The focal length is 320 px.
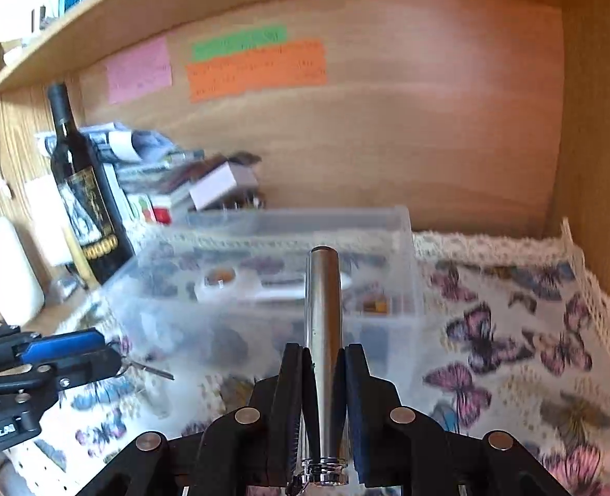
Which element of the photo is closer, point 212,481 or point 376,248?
point 212,481

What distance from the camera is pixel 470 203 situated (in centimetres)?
39.6

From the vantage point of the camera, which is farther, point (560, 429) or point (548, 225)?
point (548, 225)

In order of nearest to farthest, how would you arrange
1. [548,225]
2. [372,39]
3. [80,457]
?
[80,457] → [372,39] → [548,225]

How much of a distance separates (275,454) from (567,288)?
35.4 cm

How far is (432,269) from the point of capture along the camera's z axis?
332 millimetres

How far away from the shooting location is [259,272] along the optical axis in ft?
1.202

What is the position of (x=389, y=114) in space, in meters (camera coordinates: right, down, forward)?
(0.105, -0.171, 0.375)

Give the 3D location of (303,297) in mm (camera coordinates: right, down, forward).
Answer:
(-2, 46, 298)

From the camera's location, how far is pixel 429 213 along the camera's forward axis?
1.384 ft

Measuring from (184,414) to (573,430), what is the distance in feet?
0.919

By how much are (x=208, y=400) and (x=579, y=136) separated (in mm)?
467

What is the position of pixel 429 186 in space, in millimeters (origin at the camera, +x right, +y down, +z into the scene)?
(165, -86, 404)

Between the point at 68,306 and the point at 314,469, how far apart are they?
445mm

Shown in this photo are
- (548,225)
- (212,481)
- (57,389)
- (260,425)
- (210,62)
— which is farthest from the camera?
(210,62)

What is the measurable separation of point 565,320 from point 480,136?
0.805ft

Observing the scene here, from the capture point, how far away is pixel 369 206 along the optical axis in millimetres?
443

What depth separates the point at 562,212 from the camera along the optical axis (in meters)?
0.311

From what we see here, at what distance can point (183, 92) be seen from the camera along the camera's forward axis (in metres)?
0.425

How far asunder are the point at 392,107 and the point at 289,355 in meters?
0.358

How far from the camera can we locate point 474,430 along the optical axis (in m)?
0.168

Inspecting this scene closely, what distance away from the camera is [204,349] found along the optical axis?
240 millimetres
